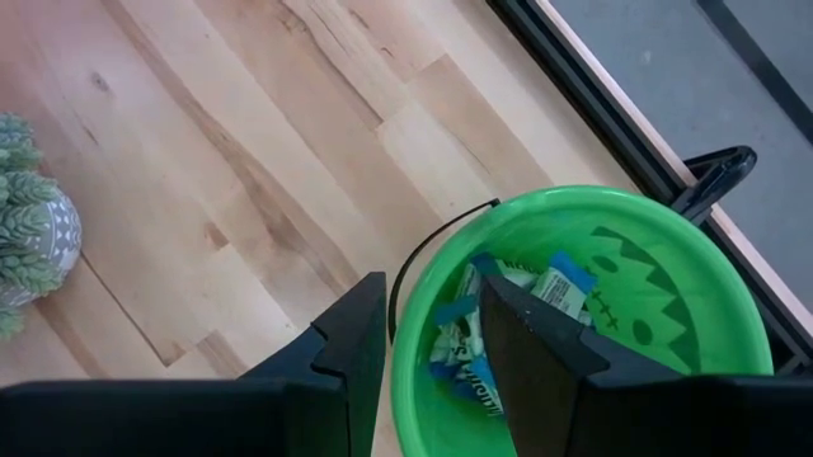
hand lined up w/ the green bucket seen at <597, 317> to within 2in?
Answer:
No.
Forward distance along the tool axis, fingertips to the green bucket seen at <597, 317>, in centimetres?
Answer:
13.8cm.
